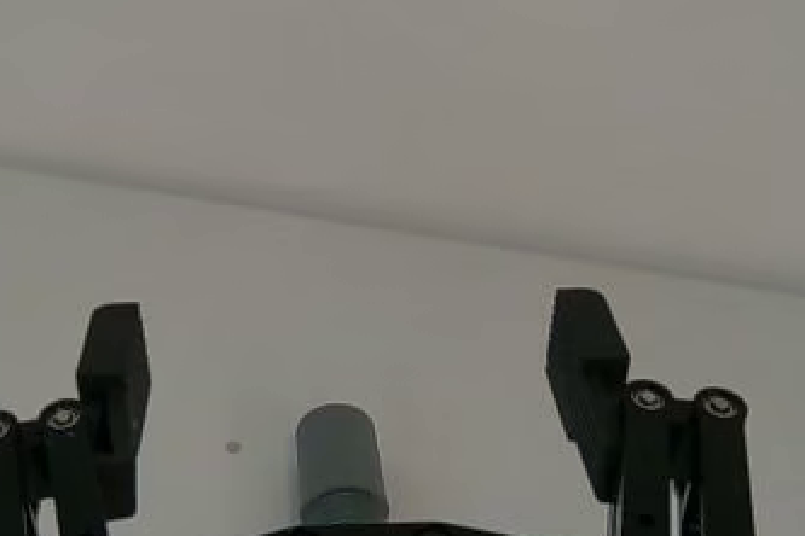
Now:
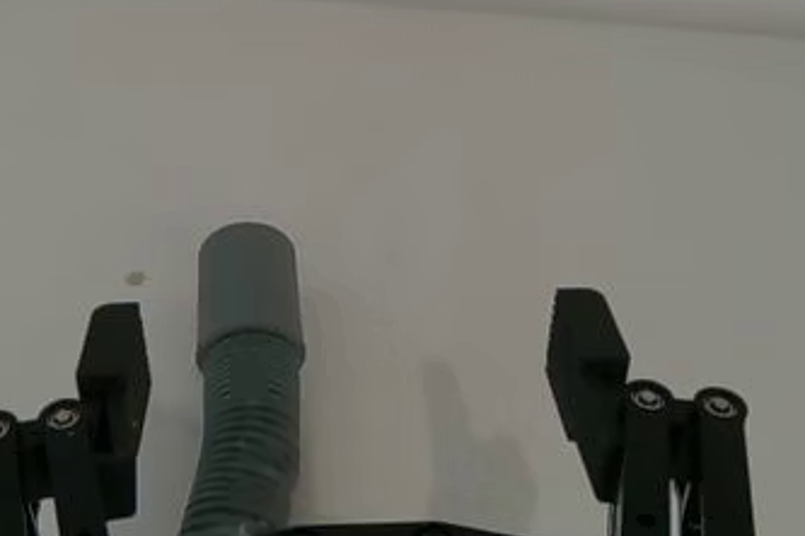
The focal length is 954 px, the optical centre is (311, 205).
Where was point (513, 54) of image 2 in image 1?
[535, 298]
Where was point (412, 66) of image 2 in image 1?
[453, 301]
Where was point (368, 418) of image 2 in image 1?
out of view
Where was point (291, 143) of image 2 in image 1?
[359, 356]
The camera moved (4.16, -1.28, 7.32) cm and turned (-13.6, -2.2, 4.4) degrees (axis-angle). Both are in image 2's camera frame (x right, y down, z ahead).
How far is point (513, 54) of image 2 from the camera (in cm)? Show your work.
In image 1: (535, 298)
Lens distortion: small
With the camera's turn undone = (535, 298) rotated by (13.6, 2.2, -4.4) degrees = (574, 51)
Parallax in x = 574 - 513 = 61 px
Pixels from centre = 574 - 311 = 263 px
Depth = (focal length * move right - pixels from centre * move ahead) / parallax = (954 * 4.16 - 263 * 7.32) / 61 = (3968.64 - 1925.16) / 61 = 2043.48 / 61 = 33.5 cm
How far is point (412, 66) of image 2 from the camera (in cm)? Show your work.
In image 1: (453, 301)
Lens distortion: small
With the camera's turn undone = (453, 301) rotated by (13.6, 2.2, -4.4) degrees = (490, 61)
Parallax in x = 490 - 412 = 78 px
Pixels from centre = 490 - 311 = 179 px
Depth = (focal length * move right - pixels from centre * move ahead) / parallax = (954 * 4.16 - 179 * 7.32) / 78 = (3968.64 - 1310.28) / 78 = 2658.36 / 78 = 34.1 cm
